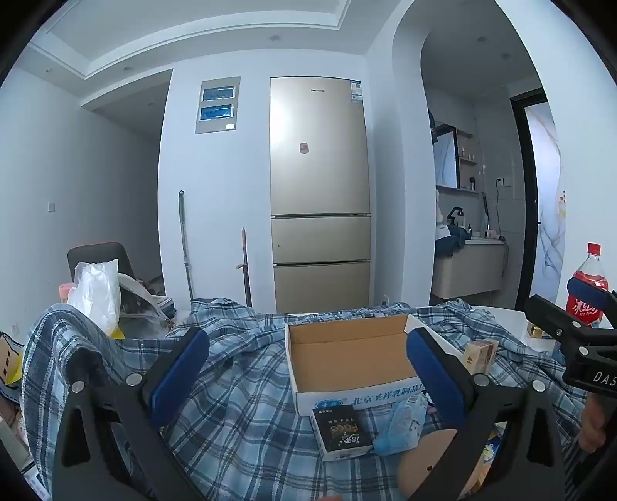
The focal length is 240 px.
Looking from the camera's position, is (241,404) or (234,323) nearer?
(241,404)

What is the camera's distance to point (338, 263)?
124.4 centimetres

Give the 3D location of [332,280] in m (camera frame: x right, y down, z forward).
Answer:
(0.128, 0.110, 1.255)

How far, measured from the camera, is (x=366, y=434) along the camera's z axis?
0.605 ft

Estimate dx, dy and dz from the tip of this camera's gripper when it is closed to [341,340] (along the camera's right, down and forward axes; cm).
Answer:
(6.0, 11.2, 28.0)

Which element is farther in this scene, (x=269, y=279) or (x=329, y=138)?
(x=269, y=279)

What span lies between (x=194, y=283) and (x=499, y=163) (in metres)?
2.854

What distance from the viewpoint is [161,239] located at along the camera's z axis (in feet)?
5.198

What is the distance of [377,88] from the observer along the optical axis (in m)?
1.412

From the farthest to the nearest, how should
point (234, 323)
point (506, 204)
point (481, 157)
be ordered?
point (481, 157)
point (506, 204)
point (234, 323)

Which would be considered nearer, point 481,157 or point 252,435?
point 252,435

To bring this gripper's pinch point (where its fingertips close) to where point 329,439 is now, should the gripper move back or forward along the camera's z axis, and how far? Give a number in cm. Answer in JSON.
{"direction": "forward", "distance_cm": 4.5}

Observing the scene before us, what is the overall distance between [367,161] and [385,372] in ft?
3.662

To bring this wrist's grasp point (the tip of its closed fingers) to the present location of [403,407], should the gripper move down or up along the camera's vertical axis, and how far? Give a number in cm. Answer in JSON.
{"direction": "down", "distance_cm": 11.7}

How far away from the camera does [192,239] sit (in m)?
1.617

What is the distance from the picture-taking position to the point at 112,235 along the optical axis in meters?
2.231

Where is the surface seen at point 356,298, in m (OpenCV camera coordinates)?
(0.266, 0.214, 1.290)

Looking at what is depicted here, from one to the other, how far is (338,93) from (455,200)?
1.393 meters

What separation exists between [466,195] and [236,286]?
2145 mm

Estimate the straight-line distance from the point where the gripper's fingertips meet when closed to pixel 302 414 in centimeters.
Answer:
16.9

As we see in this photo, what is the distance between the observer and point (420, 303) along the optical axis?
1.437m

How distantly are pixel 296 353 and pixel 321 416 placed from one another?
0.554ft

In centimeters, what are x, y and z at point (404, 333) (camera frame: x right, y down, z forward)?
(18.8, 14.5, 42.1)

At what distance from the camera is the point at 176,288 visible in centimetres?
166.1

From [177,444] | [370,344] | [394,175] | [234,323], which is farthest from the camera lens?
[394,175]

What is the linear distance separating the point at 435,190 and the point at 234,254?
1.455 meters

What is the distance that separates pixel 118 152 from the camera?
84.97 inches
